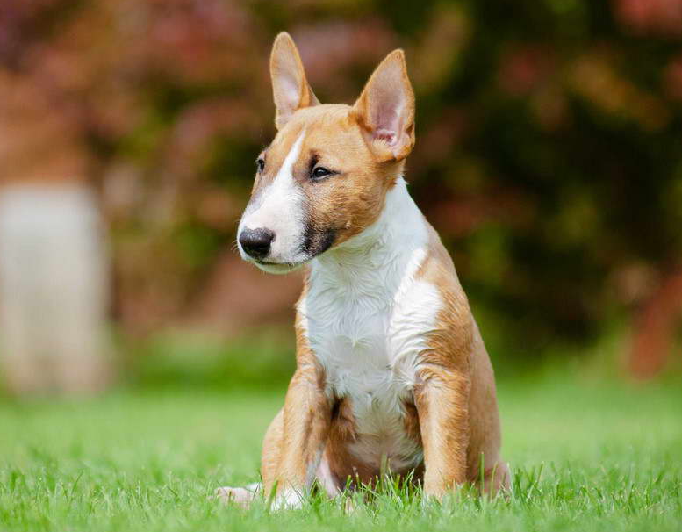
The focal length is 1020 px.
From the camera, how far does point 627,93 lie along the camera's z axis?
1029 centimetres

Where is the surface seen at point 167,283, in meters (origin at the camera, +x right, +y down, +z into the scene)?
(-2.03, 0.20, 12.01)

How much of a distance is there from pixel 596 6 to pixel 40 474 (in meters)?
8.49

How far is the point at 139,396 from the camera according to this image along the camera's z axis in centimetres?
1109

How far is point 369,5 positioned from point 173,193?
319 centimetres

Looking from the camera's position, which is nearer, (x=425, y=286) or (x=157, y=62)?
(x=425, y=286)

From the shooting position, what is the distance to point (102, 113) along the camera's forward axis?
37.2 ft

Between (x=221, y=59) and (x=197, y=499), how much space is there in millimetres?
7419

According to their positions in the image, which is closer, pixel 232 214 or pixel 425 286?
pixel 425 286

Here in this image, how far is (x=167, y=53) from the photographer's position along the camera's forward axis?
34.3 ft

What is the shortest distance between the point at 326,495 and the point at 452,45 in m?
7.33

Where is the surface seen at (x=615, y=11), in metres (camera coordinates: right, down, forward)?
(2.80, -2.59, 10.43)

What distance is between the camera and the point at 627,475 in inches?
168

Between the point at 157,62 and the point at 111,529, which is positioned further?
the point at 157,62

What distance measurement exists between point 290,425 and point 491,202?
7626 mm

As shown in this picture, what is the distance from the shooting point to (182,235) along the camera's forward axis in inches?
460

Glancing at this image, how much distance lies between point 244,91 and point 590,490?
7.45 m

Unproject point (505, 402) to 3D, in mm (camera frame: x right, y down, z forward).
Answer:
(1609, 1338, 10044)

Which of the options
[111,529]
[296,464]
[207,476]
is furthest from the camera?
[207,476]

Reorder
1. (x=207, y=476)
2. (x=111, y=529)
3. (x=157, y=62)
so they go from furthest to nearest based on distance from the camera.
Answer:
(x=157, y=62), (x=207, y=476), (x=111, y=529)

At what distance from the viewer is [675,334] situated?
10756mm

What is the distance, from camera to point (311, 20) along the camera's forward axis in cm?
1058

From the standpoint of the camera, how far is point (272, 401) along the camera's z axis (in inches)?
406
